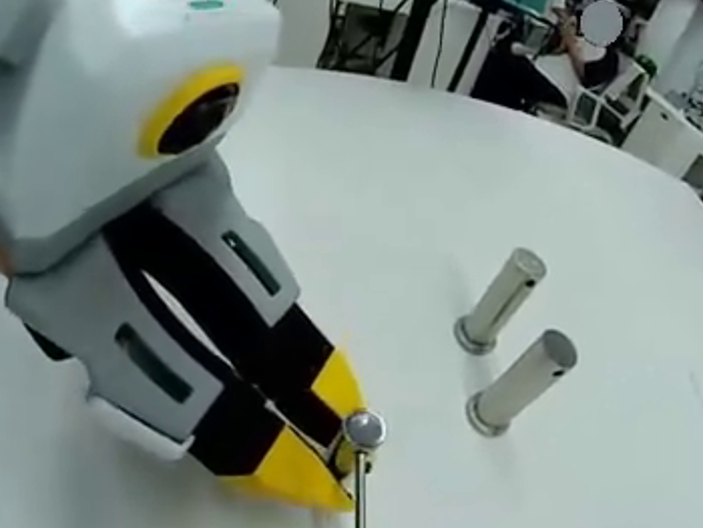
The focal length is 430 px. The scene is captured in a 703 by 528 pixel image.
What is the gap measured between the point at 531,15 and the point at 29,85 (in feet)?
5.918

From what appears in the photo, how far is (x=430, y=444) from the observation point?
0.601 ft

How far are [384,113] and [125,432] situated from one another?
0.408m

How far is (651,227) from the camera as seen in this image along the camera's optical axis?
1.516 ft

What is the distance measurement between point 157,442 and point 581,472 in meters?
0.214

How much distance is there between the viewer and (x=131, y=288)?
103mm

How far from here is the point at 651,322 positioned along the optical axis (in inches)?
12.20

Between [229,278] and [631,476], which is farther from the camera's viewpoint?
[631,476]

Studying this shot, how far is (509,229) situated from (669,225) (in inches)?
15.22

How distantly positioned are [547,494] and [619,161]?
0.646 metres

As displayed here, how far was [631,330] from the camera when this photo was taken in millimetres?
292

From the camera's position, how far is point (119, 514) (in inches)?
4.99

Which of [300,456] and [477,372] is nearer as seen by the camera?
[300,456]

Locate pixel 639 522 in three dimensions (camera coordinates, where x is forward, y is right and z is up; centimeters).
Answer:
(17.2, 17.5, -14.0)

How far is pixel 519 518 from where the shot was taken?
164mm

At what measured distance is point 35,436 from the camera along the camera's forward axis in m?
0.137

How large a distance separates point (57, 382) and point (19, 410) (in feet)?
0.081

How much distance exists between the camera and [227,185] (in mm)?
139

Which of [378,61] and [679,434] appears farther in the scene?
[378,61]

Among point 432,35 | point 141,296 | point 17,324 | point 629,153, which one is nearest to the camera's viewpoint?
point 141,296

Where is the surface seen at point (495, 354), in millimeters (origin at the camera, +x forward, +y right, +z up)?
(233, 84, -50)

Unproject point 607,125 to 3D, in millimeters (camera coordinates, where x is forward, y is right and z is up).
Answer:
(2823, 2007, 1204)

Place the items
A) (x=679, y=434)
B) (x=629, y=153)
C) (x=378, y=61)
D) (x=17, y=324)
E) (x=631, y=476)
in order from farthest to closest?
1. (x=629, y=153)
2. (x=378, y=61)
3. (x=679, y=434)
4. (x=631, y=476)
5. (x=17, y=324)
